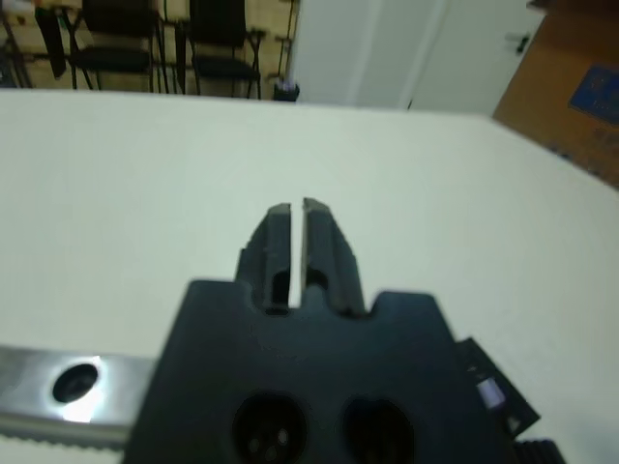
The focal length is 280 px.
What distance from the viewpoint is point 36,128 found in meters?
0.362

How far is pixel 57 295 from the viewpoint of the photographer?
20.0 centimetres

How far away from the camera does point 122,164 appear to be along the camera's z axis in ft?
1.087

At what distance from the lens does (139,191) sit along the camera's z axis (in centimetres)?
29.9

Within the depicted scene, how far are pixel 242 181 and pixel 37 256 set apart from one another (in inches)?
8.15

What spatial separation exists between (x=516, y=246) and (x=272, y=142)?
36.1 centimetres

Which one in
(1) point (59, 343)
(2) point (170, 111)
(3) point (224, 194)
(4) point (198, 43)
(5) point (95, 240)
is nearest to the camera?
(1) point (59, 343)

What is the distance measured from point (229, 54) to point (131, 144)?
2651 millimetres

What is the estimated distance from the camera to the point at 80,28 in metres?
2.044

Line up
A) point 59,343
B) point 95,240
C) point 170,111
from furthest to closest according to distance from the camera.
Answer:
point 170,111 > point 95,240 > point 59,343

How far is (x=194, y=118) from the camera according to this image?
459mm

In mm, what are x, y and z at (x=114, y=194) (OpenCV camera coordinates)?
(-184, -40, 290)

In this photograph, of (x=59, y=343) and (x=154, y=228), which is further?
(x=154, y=228)

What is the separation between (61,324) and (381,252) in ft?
0.901

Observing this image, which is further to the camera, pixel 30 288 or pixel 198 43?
pixel 198 43

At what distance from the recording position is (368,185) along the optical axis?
1.320ft

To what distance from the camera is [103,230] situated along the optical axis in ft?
0.826

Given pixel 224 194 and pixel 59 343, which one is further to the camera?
pixel 224 194

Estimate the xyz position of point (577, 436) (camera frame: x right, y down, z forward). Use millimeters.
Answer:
(194, 139, 183)

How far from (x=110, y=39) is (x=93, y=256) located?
272.0 cm

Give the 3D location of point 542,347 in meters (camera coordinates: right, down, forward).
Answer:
(0.209, 0.097, 0.237)

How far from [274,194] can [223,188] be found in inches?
2.33

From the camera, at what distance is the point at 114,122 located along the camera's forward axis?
0.404 metres
